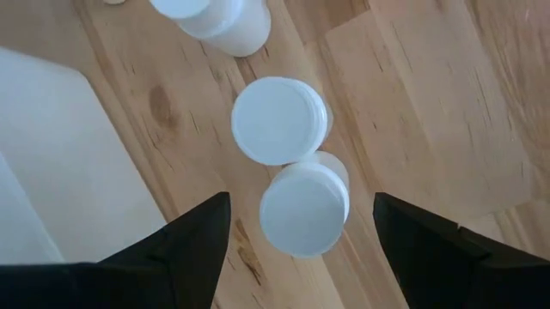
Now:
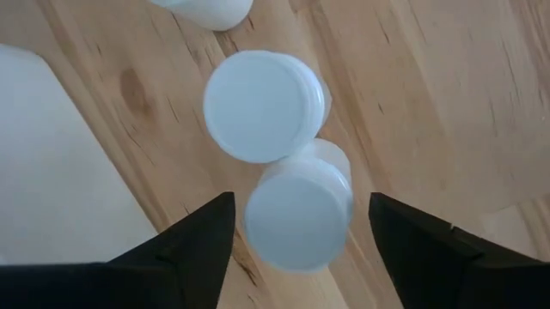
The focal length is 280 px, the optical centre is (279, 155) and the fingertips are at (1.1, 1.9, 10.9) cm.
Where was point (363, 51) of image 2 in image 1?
[361, 78]
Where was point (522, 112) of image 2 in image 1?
[495, 135]
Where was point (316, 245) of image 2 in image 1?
[318, 234]
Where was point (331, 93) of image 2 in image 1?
[333, 113]
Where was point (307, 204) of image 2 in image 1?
[311, 201]
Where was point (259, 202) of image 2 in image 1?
[273, 197]
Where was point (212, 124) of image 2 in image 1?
[237, 134]
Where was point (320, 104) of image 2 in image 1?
[323, 121]
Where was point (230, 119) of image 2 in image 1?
[253, 129]
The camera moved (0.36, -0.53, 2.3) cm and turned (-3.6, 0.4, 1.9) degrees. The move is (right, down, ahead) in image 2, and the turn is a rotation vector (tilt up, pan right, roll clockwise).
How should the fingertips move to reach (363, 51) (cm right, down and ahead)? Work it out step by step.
Match in image 1: (361, 78)
Lens distortion: small
With the camera's turn undone = (361, 78) rotated by (3.6, -0.4, -1.9) degrees = (358, 56)
Parallax in x = 358 - 363 = -5 px, too small to triangulate
Depth by eye ≈ 14.1 cm
Right of the camera = (x - centre x) * depth / focal length = (363 - 279) * 14.1 / 280 = 4.2 cm
Down from the camera = (y - centre y) * depth / focal length = (51 - 155) * 14.1 / 280 = -5.2 cm
From the fingertips = (right, down, depth) - fingertips = (4.2, -5.2, 14.1) - (1.1, 1.9, 10.9) = (3.1, -7.1, 3.2) cm
Would the fingertips close on that exact spot? no
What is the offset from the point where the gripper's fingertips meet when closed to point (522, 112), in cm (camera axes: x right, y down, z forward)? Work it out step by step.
Match in image 1: (495, 135)
Lens distortion: small
With the camera's turn undone = (495, 135) rotated by (3.6, -0.4, -1.9) degrees = (492, 110)
Parallax in x = 492 - 522 = -30 px
Pixels from centre = 492 - 279 = 213 px
Depth = (focal length * move right - pixels from centre * move ahead) / parallax = (280 * 0.36 - 213 * 2.3) / (-30) = (100.8 - 489.9) / (-30) = -389.1 / (-30) = 13.0 cm
Right of the camera ≈ 11.5 cm
Down from the camera ≈ -2.0 cm
From the fingertips = (right, down, depth) - fingertips = (11.5, -2.0, 13.0) - (1.1, 1.9, 10.9) = (10.4, -3.9, 2.1) cm
Would the fingertips close on that exact spot? no
